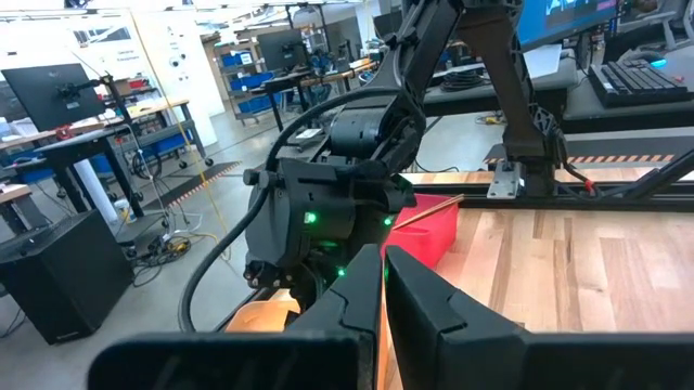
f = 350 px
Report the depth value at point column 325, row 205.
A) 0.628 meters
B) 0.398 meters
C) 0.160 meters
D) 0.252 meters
D) 0.252 meters
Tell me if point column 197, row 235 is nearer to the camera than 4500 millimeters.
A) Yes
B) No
A) Yes
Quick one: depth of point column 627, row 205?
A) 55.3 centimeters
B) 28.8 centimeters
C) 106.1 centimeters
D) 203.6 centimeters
A) 55.3 centimeters
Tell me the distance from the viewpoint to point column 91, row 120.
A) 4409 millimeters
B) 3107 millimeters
B) 3107 millimeters
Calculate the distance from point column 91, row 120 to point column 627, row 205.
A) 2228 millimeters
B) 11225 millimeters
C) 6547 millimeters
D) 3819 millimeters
D) 3819 millimeters
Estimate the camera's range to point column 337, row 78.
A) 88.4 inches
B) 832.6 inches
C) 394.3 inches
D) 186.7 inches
D) 186.7 inches
